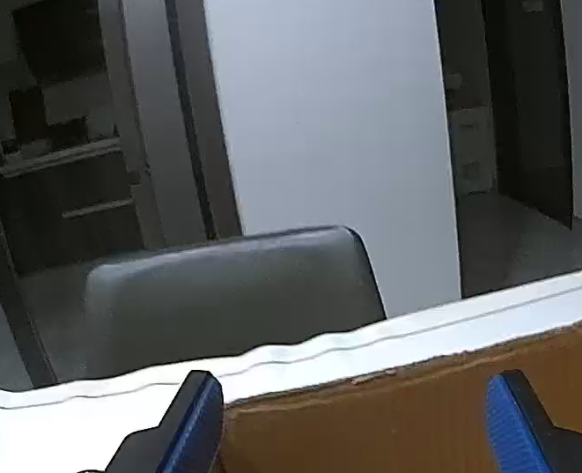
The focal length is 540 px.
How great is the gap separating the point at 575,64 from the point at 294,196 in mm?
1822

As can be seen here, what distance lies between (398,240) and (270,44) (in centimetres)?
62.8

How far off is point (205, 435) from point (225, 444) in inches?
6.56

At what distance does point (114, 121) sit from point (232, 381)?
3209 mm

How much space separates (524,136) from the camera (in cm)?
304.5

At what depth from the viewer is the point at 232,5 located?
124.8cm

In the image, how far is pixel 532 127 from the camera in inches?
115.20

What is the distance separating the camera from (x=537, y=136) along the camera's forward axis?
289.5 centimetres

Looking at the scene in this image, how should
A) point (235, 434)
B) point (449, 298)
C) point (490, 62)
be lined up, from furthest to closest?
1. point (490, 62)
2. point (449, 298)
3. point (235, 434)

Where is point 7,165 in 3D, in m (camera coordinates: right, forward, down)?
(-1.879, 3.203, -0.465)

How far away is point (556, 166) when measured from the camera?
274.4 centimetres

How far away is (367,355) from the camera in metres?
0.56

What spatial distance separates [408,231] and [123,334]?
3.261ft

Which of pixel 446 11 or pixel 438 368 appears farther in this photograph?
pixel 446 11

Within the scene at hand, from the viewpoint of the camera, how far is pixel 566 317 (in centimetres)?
53.8

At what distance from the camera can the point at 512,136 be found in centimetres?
319.7

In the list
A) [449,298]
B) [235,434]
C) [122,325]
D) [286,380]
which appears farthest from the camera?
[449,298]

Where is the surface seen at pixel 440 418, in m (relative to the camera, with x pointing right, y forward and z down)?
(0.076, 0.262, 0.095)

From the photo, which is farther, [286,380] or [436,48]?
[436,48]

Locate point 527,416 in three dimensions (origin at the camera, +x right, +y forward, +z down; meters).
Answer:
(0.044, 0.091, 0.034)

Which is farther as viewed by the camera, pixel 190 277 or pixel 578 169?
pixel 578 169

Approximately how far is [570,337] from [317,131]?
1.15 metres

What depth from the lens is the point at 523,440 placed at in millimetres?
87
